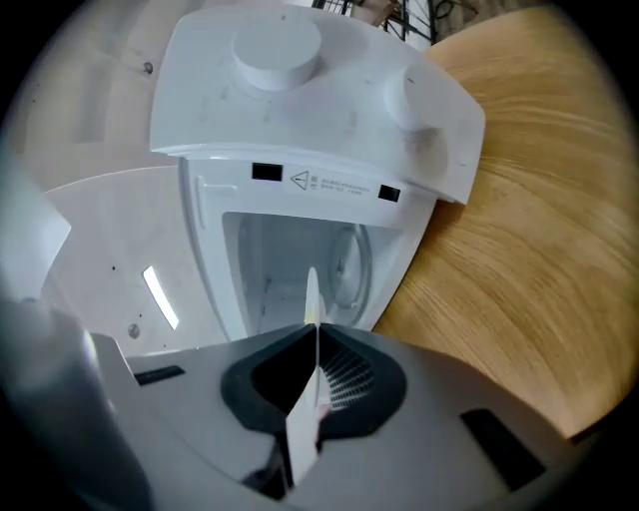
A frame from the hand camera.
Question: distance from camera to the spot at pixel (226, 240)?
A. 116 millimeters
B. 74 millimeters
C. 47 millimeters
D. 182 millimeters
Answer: A. 116 millimeters

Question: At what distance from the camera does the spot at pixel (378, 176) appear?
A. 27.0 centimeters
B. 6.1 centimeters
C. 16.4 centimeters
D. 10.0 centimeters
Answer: D. 10.0 centimeters

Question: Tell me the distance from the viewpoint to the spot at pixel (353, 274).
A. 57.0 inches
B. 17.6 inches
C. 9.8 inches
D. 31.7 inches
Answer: C. 9.8 inches

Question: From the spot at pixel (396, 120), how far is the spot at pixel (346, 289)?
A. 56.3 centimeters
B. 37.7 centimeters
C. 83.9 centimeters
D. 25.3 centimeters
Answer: D. 25.3 centimeters

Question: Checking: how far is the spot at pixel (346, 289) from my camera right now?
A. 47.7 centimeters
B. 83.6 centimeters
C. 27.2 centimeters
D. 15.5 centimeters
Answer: C. 27.2 centimeters

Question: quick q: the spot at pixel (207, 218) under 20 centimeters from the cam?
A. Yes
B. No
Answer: A. Yes

